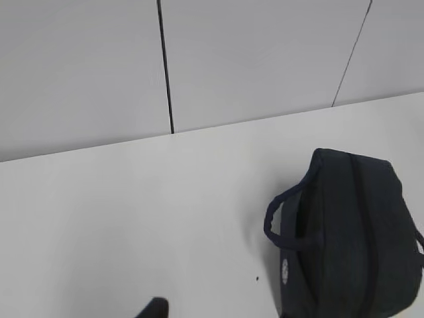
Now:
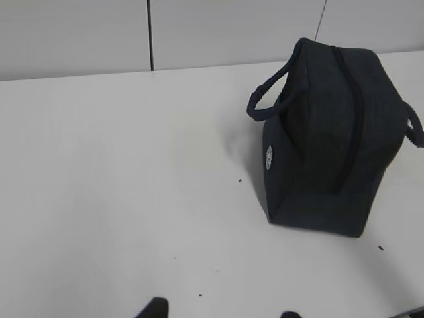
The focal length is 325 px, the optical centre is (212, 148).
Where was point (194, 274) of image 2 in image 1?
out of view
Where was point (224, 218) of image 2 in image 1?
out of view
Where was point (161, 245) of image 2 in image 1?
out of view
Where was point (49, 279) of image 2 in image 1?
out of view
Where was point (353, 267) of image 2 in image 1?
out of view
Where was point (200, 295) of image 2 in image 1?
out of view
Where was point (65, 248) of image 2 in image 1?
out of view
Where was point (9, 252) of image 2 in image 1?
out of view
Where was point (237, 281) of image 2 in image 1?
out of view
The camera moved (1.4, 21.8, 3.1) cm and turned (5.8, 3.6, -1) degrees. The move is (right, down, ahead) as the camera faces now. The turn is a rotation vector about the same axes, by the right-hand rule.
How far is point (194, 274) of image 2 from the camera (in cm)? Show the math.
Same point in image 1: out of view, so can't triangulate
Depth ≈ 34.7 cm
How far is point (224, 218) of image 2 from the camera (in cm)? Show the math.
Same point in image 1: out of view, so can't triangulate
Depth ≈ 39.6 cm
